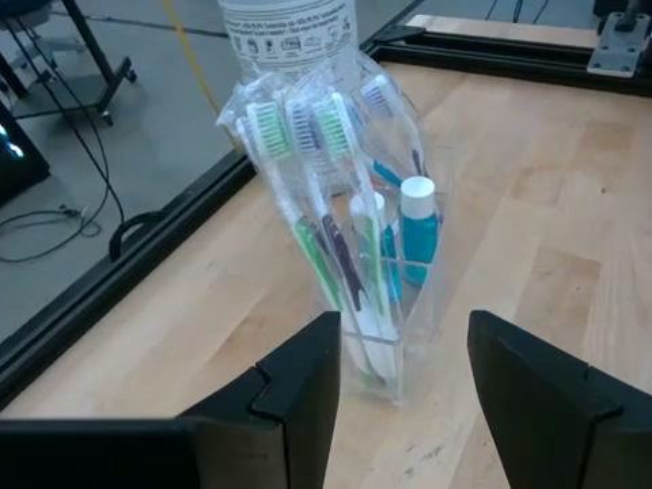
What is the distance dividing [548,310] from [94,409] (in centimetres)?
33.3

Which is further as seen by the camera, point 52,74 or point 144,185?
point 52,74

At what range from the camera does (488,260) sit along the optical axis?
0.351 meters

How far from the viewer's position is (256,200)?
0.456m

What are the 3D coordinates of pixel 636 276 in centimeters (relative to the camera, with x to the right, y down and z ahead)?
(23.7, 2.4, 31.6)

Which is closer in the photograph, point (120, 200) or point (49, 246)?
point (49, 246)

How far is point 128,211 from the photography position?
194.2 centimetres

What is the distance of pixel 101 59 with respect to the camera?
8.461ft

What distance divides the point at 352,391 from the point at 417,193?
13.9cm

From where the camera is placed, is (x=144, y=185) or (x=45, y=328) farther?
(x=144, y=185)

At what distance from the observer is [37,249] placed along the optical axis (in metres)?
1.851

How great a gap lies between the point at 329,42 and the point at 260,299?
20.9 centimetres

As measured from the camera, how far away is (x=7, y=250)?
6.162 feet

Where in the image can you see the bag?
(337, 216)

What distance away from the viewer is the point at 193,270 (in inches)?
15.78

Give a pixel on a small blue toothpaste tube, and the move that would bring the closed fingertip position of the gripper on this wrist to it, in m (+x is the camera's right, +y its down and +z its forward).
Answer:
(419,234), offset (0.045, -0.027, 0.191)

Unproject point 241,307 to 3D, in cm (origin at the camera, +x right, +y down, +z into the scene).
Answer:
(-6.8, 5.1, 36.1)

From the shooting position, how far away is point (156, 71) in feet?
9.704

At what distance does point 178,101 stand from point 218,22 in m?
1.124
